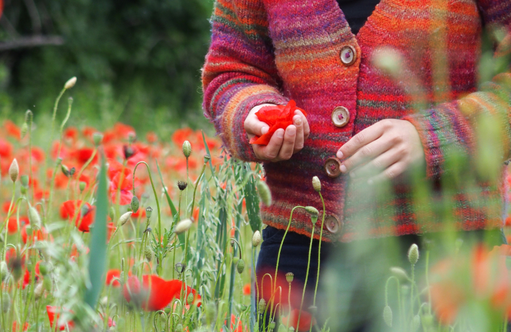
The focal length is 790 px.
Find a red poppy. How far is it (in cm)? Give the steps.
Pixel: (155, 292)
Endpoints: (123, 290), (199, 295)
Size in pixels = sqrt((199 - 123)^2 + (295 - 290)^2) = 76 px
Actual size ≈ 8.5 cm
Distance from the camera = focal length * actual size / size in pixels = 790 * 8.5 / 76 = 88.4 cm
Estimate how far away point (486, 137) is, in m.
0.618
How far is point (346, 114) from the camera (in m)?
1.153
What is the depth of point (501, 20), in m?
1.139
